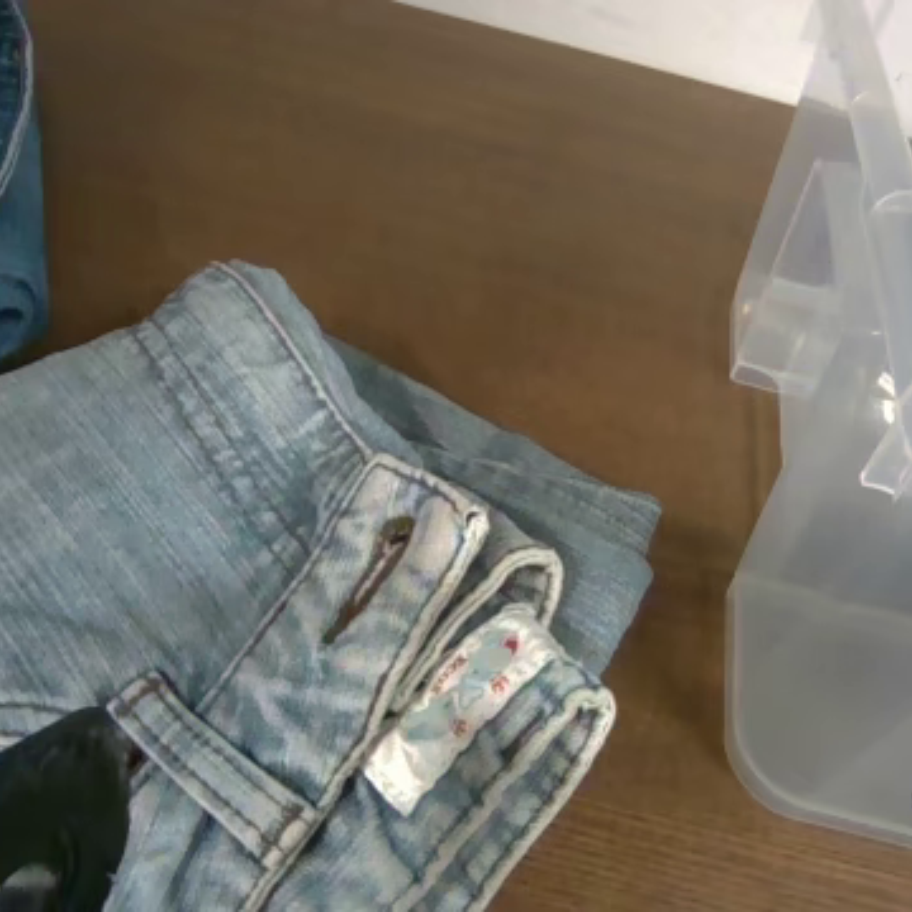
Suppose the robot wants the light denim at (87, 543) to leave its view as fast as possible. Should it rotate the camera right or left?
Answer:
right
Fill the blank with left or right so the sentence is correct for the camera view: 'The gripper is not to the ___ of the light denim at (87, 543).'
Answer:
left
